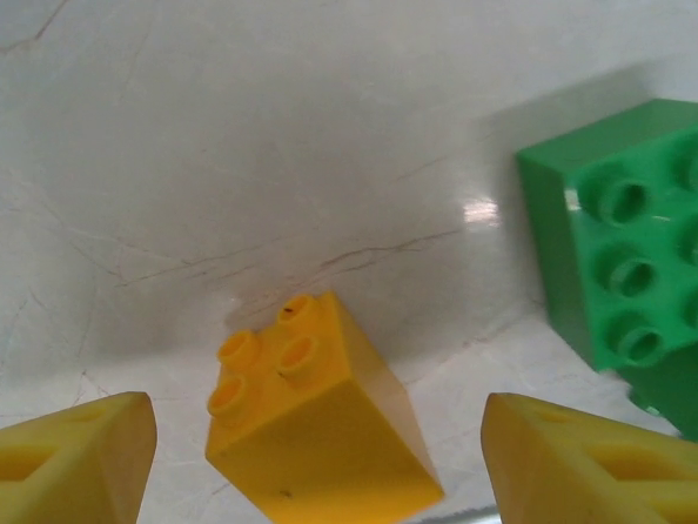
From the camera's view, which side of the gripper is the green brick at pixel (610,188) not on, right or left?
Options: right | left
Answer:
left
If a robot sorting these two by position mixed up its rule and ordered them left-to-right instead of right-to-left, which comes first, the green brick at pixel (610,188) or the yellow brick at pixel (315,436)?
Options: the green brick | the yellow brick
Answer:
the yellow brick
